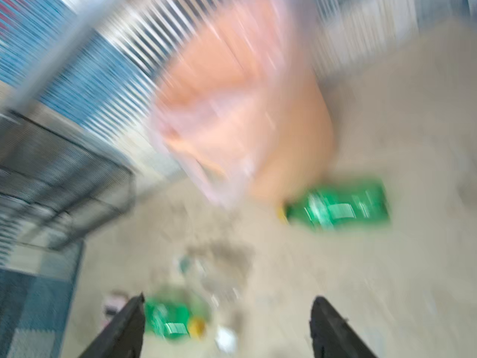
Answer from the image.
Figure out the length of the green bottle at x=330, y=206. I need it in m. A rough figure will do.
0.16
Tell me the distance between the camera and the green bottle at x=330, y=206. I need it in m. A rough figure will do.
0.38
